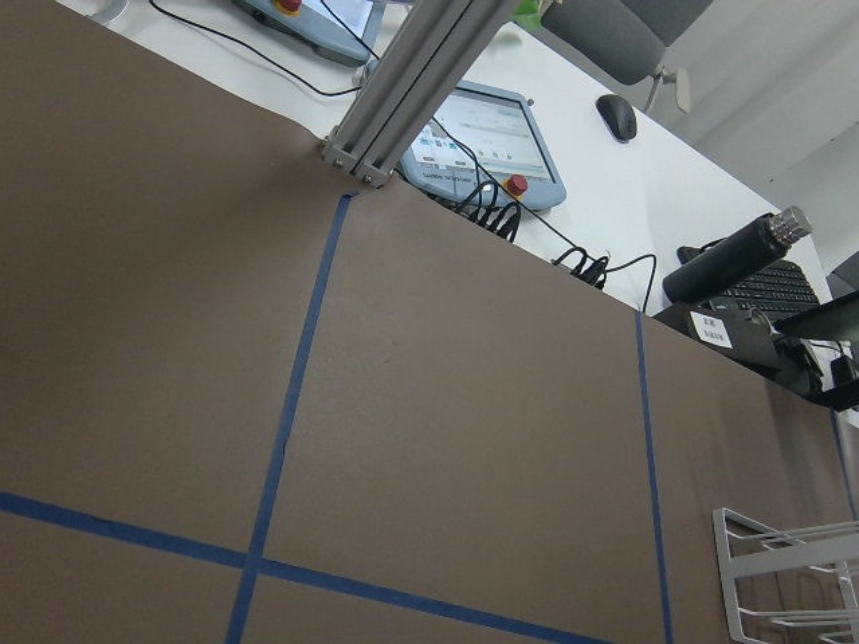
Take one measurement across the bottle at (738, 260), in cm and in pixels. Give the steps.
Actual size ≈ 6.5 cm
Opposite edges: (725, 239), (748, 275)
Apparent size = √((748 - 725)² + (275 - 239)²) = 43 px
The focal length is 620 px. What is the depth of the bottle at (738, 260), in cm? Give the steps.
Distance = focal length × actual size / apparent size = 620 × 6.5 / 43 = 93.7 cm
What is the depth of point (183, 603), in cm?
37.6
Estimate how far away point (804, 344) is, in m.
1.08
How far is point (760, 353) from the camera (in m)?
0.98
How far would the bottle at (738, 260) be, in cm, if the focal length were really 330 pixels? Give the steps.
Distance = focal length × actual size / apparent size = 330 × 6.5 / 43 = 49.9 cm
